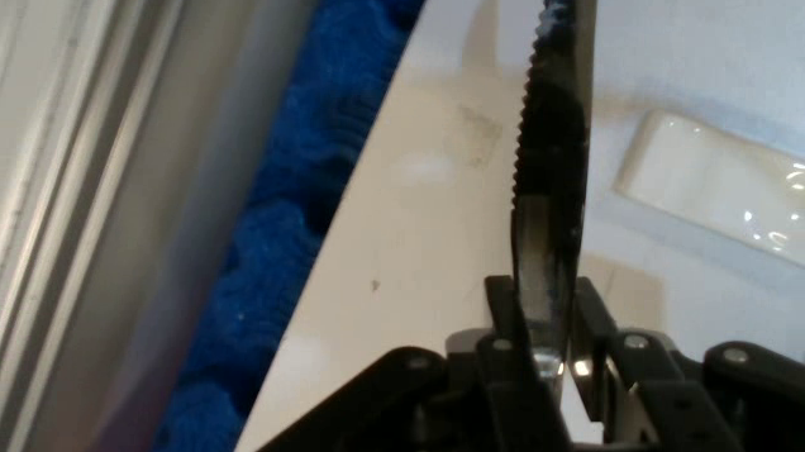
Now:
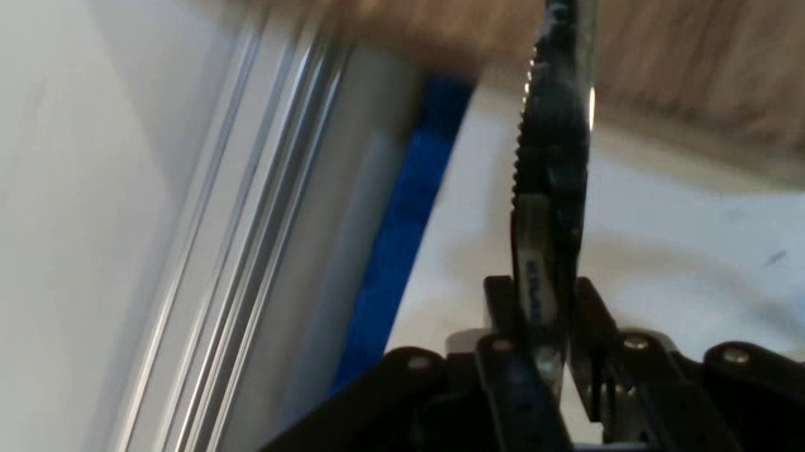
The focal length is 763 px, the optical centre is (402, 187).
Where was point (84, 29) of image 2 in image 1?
out of view
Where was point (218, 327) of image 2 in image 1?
[80, 119]
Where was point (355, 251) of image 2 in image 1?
[281, 43]
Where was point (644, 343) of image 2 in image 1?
on the gripper
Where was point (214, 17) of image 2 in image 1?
out of view
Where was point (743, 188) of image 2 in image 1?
out of view
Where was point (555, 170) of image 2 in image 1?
moved
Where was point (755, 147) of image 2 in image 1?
out of view
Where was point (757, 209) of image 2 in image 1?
out of view
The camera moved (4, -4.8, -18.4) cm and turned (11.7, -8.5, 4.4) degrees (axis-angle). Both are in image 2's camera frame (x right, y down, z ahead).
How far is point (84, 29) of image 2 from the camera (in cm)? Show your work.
Same point in image 1: out of view, so can't triangulate
Depth by eye ≈ 52.4 cm
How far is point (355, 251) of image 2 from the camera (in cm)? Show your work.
Same point in image 1: (281, 43)
Lens distortion: small
Without the rotation = (281, 43) rotated by (-11.7, 8.5, -4.4) degrees = (392, 207)
Shift in y = 207 − 251 = -44 px
Pixels from centre = 207 − 187 = 20 px
Depth = (focal length × move down − pixels from centre × move ahead) ÷ shift = (763 × (-4.8) − 20 × (-18.4)) ÷ (-44) = (-3662.4 − (-368)) ÷ (-44) = -3294.4 ÷ (-44) = 74.9 cm
